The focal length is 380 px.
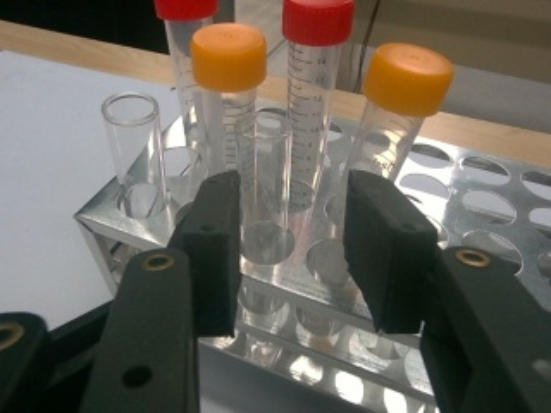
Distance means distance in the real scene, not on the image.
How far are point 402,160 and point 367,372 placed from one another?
68 millimetres

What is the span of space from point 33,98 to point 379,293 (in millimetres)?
343

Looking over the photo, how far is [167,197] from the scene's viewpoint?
0.129 metres

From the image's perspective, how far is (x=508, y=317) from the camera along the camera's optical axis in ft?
0.185

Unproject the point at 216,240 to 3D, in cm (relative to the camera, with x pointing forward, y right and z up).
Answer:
(7.5, -1.2, -0.7)

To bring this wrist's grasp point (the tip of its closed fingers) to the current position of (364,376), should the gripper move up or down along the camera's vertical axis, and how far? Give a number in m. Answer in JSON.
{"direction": "down", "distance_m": 0.050}

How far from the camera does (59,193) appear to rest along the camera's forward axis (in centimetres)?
23.3

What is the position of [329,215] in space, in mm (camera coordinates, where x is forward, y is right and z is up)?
(130, 19, -3)

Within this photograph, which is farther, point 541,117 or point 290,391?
point 541,117

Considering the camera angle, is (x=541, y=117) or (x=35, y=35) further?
(x=541, y=117)

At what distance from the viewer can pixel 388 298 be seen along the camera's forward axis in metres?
0.076

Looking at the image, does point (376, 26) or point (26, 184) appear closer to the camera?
point (26, 184)

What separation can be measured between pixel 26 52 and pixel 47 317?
1.246ft

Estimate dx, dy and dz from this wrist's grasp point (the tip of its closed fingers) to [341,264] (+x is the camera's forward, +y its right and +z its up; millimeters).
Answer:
(4, 14, -11)

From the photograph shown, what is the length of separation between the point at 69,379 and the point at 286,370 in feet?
0.330

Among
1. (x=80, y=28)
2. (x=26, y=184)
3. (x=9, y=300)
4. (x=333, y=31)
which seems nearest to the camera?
(x=333, y=31)

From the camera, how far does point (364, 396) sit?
14.2cm

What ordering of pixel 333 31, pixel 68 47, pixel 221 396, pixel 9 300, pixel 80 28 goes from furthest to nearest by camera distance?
1. pixel 80 28
2. pixel 68 47
3. pixel 9 300
4. pixel 221 396
5. pixel 333 31

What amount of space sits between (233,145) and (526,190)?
117mm

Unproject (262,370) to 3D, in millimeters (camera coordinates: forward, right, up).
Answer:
(162, -6, -71)

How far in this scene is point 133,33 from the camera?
4.264 ft

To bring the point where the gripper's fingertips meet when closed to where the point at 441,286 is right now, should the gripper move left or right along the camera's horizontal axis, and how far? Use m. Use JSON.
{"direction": "right", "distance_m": 0.024}

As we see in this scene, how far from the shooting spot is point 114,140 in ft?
0.336

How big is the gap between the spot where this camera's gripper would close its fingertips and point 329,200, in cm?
2.7

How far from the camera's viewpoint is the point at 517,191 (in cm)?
14.7

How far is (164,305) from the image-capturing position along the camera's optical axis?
6.0 cm
